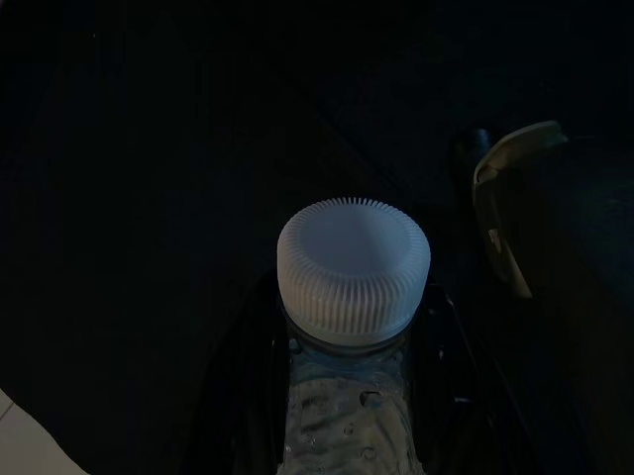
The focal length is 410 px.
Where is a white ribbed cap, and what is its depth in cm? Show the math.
Location: (353, 254)
Edge pixels: (277, 272), (427, 272)
Size in pixels = 427 - 277 = 150 px
Actual size ≈ 2.7 cm
Depth = focal length · actual size / size in pixels = 410 · 2.7 / 150 = 7.4 cm
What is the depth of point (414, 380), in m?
0.077
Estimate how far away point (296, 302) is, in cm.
7.2
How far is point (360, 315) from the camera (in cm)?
6.8
